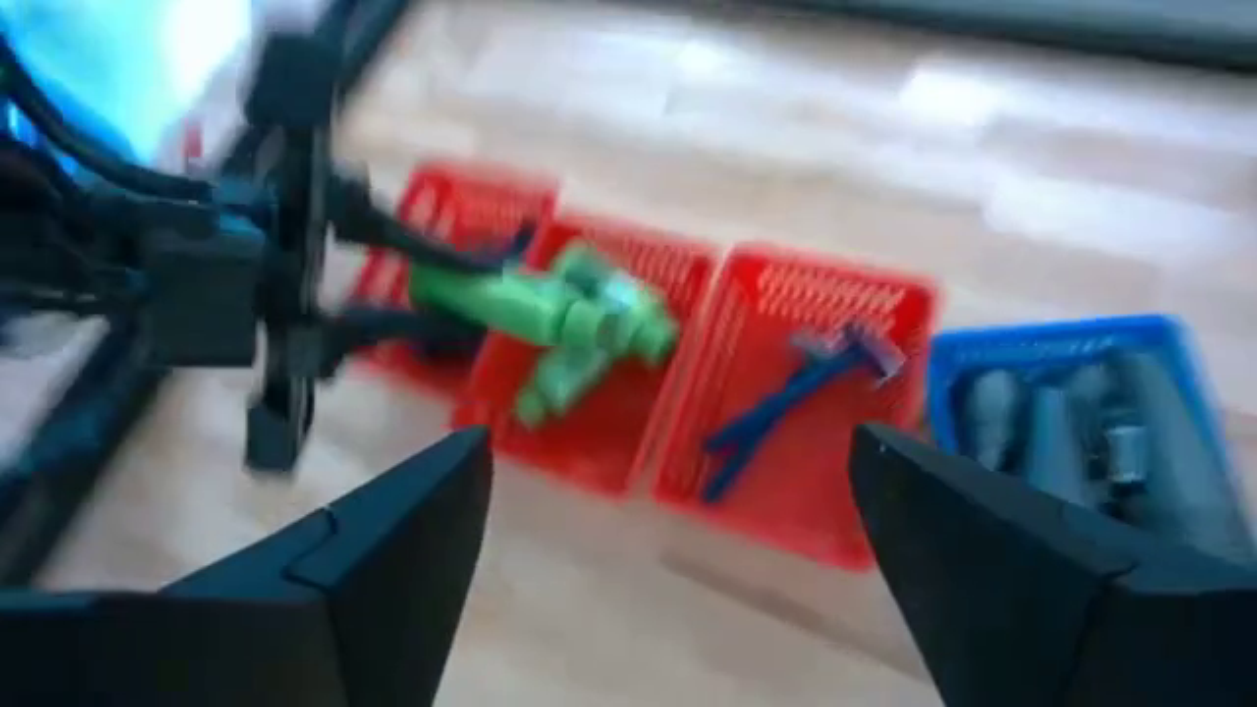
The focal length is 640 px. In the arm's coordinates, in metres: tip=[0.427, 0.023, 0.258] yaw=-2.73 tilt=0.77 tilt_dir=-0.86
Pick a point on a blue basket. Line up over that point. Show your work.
Blue basket: pixel (1032, 350)
Going straight down, the gripper lands at: (780, 558)
Error right in the image ≈ 0.133 m
Error up in the image ≈ 0.095 m
Image right, in the arm's axes = (cos(yaw), sin(yaw)) = (cos(-2.73), sin(-2.73)) = (-0.916, -0.400)
Image up, in the arm's axes = (-sin(yaw), cos(yaw)) = (0.400, -0.916)
Move = error right × image right + error up × image up = 0.133 × (-0.916, -0.400) + 0.095 × (0.400, -0.916) = (-0.084, -0.140) m
New position = tip + move = (0.427, 0.023) + (-0.084, -0.140) = (0.343, -0.117) m
Distance to move = √((-0.084)² + (-0.140)²) = 0.163 m
Lined up to begin with (within 0.02 m)? 0.163 ≥ 0.02, so no
